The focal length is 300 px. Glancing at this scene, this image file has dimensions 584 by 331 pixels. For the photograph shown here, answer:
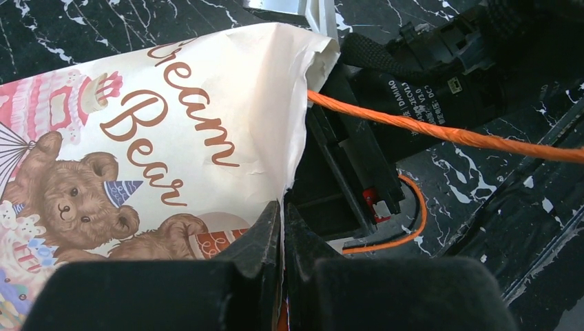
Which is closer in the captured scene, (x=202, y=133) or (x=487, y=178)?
(x=202, y=133)

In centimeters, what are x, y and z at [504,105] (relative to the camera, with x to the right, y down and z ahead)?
(10.2, -2.9, 13.7)

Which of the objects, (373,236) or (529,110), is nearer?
(373,236)

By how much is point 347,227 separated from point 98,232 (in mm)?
134

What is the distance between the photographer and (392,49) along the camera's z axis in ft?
0.485

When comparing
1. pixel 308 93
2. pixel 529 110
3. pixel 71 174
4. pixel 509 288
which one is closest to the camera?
pixel 308 93

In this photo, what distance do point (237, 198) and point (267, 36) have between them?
8.0 cm

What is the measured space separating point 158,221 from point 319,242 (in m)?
0.101

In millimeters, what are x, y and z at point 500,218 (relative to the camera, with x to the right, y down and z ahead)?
(220, 51, 303)

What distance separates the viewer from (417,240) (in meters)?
0.295

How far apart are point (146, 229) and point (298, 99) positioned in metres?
0.104

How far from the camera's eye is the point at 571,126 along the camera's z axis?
0.315 meters

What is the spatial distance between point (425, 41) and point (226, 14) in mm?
234

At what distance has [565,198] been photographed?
0.308m

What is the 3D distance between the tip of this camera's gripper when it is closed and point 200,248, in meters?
0.049

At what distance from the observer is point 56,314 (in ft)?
0.097

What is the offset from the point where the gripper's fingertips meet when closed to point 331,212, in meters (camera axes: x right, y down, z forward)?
(0.027, 0.005, 0.015)

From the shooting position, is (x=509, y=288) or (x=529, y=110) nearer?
(x=509, y=288)

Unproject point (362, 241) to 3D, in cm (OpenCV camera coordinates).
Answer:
(7.5, 7.1, 29.2)

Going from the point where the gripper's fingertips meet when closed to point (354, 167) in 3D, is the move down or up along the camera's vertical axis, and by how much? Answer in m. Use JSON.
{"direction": "up", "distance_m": 0.019}

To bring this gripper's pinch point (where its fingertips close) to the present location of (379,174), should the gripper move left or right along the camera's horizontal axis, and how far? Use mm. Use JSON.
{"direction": "right", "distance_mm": 47}

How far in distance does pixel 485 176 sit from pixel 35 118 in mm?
376

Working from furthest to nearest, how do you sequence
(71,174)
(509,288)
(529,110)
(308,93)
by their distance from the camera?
(529,110), (509,288), (71,174), (308,93)

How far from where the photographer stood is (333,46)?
0.134m

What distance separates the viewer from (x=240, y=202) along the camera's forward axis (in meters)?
0.148

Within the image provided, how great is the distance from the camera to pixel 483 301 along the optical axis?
30mm

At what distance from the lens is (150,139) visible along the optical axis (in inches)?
5.91
